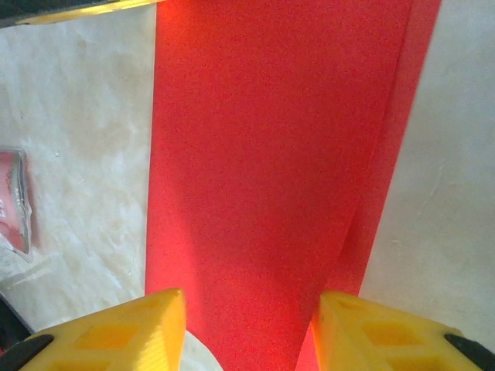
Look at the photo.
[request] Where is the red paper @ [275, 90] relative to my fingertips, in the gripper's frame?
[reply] right by 8 millimeters, up by 59 millimeters, forward by 31 millimeters
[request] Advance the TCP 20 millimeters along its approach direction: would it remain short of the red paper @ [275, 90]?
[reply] yes
